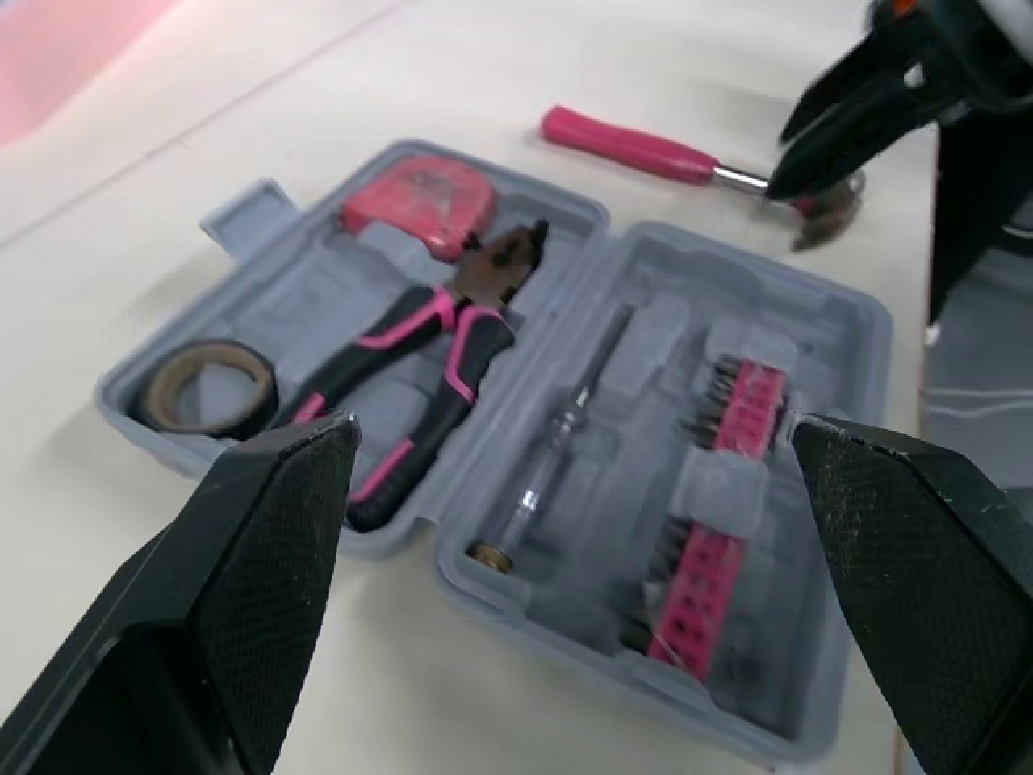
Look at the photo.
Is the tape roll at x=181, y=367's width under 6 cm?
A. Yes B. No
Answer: A.
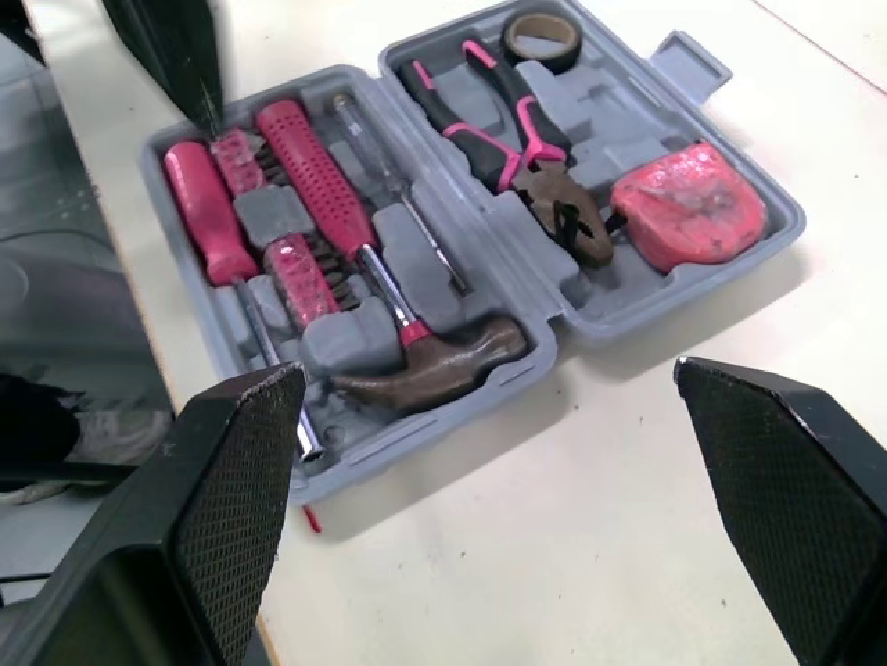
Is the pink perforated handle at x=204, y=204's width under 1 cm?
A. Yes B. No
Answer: B.
